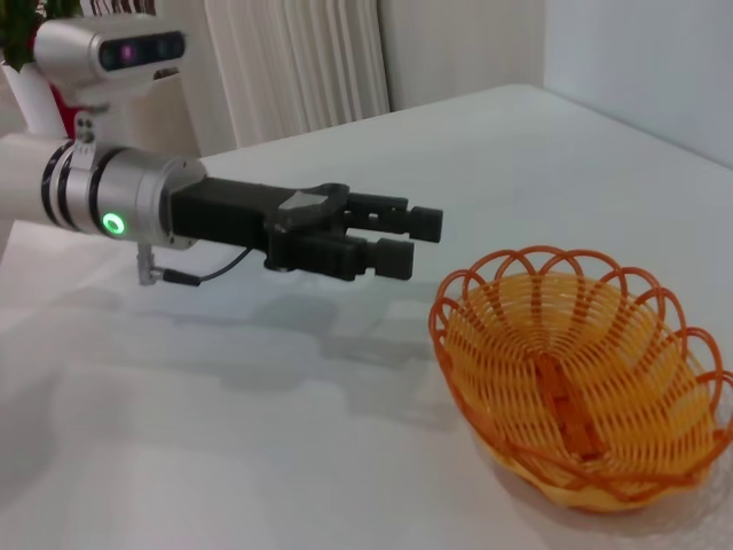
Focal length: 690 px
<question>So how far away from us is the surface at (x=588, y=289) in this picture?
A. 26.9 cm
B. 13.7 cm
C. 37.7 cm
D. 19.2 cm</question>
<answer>C. 37.7 cm</answer>
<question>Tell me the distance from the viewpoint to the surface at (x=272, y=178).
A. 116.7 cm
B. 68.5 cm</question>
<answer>B. 68.5 cm</answer>
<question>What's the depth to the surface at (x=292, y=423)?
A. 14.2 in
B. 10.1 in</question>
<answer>A. 14.2 in</answer>
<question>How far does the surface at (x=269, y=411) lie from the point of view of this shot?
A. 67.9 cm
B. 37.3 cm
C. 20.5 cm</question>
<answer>B. 37.3 cm</answer>
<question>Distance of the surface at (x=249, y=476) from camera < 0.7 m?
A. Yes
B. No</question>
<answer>A. Yes</answer>
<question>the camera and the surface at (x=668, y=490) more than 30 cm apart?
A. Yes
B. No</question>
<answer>B. No</answer>
